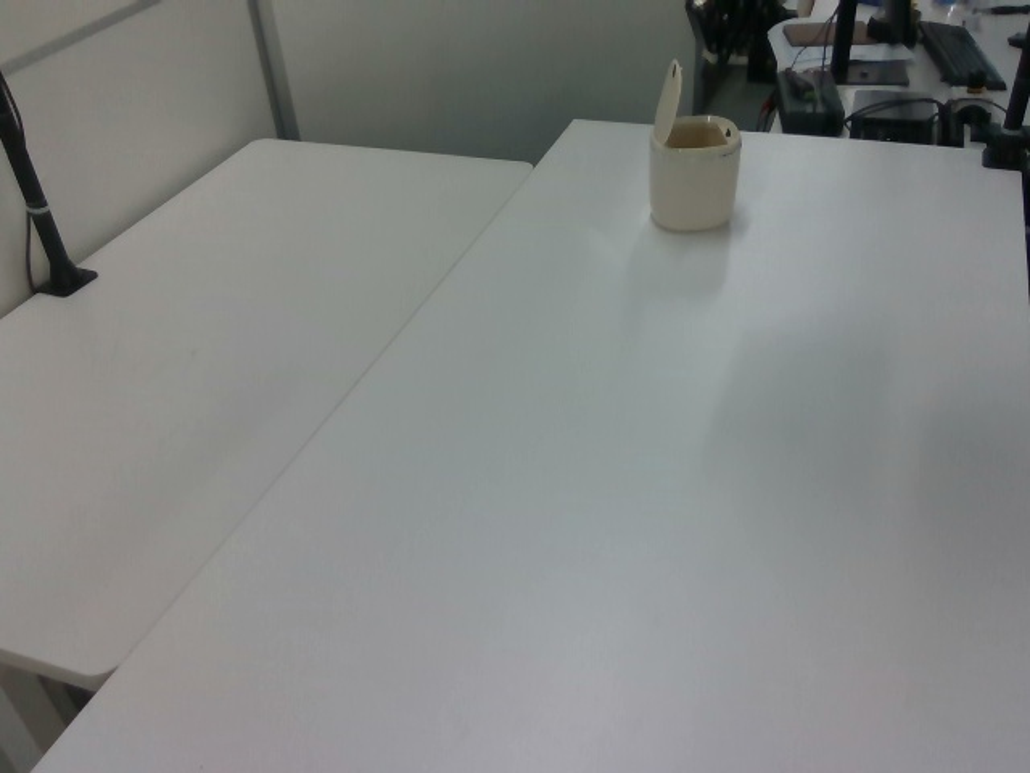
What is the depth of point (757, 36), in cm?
110.8
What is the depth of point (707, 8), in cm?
105.7
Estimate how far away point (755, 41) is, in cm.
111.2
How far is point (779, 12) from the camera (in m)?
1.10
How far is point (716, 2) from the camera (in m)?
1.05
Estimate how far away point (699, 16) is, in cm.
105.0
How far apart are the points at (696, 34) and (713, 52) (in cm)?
2.8
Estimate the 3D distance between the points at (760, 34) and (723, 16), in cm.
6.6
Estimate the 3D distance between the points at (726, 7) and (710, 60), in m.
0.07
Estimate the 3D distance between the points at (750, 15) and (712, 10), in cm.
4.8
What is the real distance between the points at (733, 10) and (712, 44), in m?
0.04
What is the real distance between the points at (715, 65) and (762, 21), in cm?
6.9
